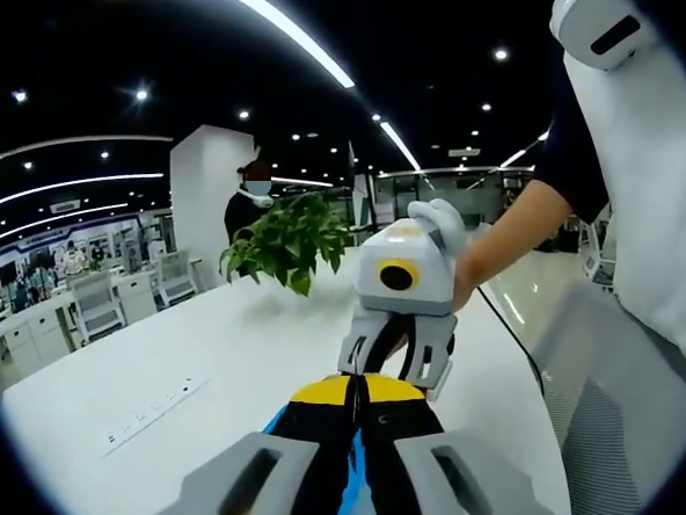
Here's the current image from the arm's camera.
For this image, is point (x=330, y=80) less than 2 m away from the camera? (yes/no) No
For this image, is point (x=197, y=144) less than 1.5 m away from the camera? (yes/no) No
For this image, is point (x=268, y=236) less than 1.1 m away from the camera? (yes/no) Yes
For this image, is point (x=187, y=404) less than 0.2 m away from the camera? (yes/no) No
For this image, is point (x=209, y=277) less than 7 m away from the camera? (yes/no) Yes
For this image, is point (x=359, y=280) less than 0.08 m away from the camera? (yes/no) No
